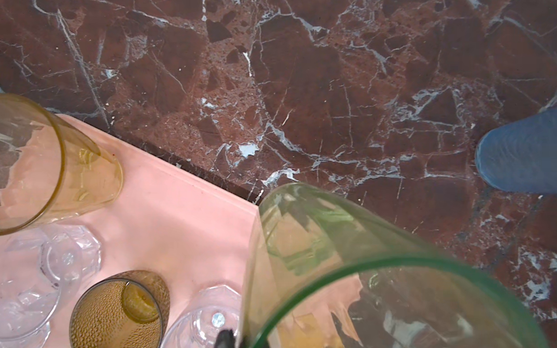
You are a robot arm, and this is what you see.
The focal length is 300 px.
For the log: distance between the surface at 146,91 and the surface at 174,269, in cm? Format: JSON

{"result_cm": 18}

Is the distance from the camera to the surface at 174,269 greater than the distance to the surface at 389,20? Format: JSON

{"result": false}

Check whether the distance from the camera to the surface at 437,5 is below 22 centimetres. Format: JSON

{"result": false}

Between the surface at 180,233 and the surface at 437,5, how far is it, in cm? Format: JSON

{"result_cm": 38}

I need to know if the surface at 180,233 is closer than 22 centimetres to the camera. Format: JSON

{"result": false}

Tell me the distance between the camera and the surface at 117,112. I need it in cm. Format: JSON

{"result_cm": 31}

